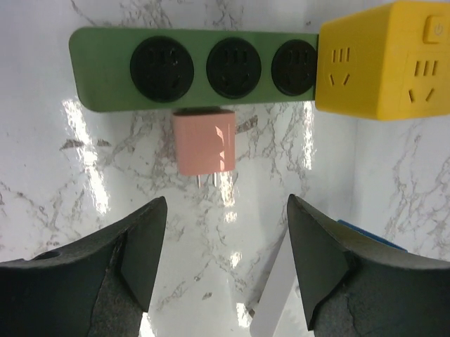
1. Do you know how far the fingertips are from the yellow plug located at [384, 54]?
Approx. 0.112 m
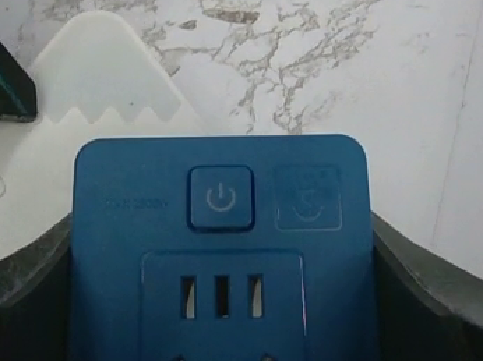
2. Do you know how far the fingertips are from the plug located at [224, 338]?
Approx. 0.050 m
